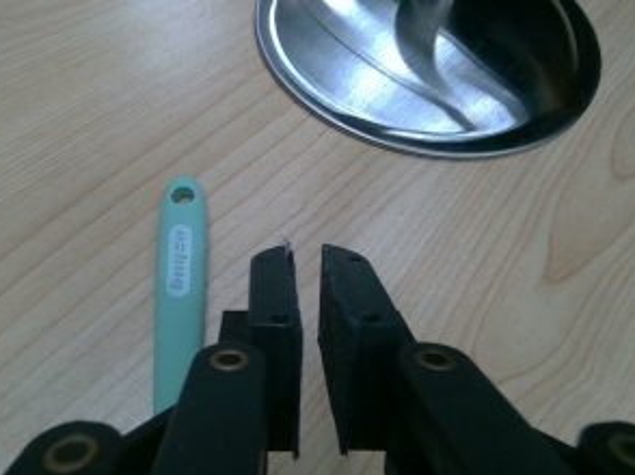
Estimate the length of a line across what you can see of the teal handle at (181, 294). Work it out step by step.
Real size ≈ 1.4 cm
Opposite edges: (156, 294), (203, 295)
Apparent size = sqrt((203 - 156)^2 + (295 - 294)^2) = 47 px
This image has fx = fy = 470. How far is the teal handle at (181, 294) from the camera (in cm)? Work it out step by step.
Distance = focal length * real size / apparent size = 470 * 1.4 / 47 = 14.0 cm
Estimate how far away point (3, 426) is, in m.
0.125
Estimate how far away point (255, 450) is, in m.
0.054
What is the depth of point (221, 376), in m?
0.067
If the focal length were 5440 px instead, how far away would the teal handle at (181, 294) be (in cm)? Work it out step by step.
Distance = focal length * real size / apparent size = 5440 * 1.4 / 47 = 162.0 cm
